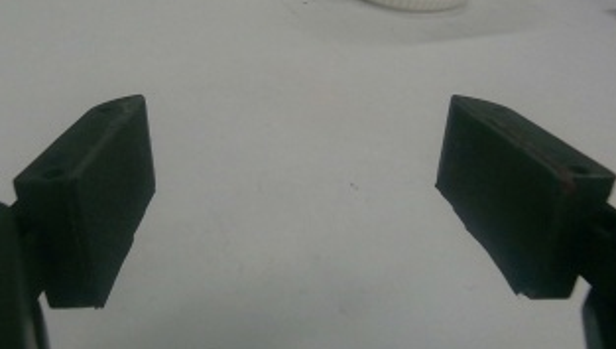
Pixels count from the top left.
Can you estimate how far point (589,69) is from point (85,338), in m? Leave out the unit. 0.37
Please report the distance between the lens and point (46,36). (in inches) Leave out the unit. 9
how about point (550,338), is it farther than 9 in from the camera no
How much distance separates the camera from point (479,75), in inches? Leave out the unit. 11
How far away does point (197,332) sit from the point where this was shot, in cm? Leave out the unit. 13
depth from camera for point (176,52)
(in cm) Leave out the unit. 25
